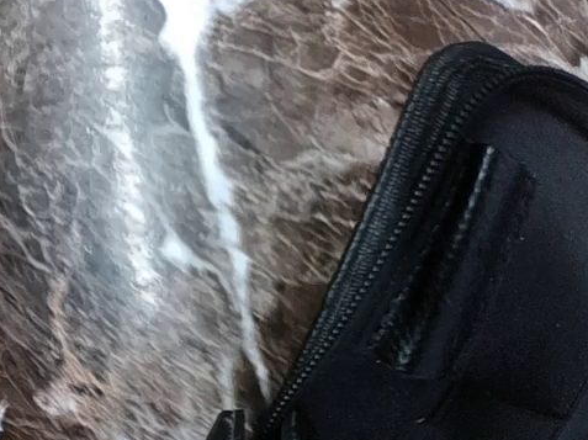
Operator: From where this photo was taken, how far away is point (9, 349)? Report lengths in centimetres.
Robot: Approximately 10 centimetres.
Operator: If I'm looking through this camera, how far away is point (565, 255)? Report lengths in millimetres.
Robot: Approximately 100 millimetres.
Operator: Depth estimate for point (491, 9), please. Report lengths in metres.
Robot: Approximately 0.09 metres.
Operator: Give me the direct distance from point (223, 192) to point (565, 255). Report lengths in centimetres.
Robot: Approximately 9 centimetres.
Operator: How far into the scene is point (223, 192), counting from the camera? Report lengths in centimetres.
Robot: Approximately 10 centimetres.
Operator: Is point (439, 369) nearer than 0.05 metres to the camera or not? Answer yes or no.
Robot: No.
